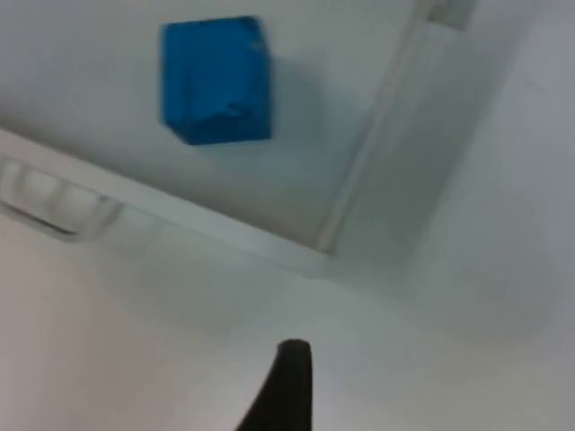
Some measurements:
How wide must the gripper open to fit around the block in centimetres?
5.9 cm
What's the distance to the block from the camera position in centimetres?
27.0 cm
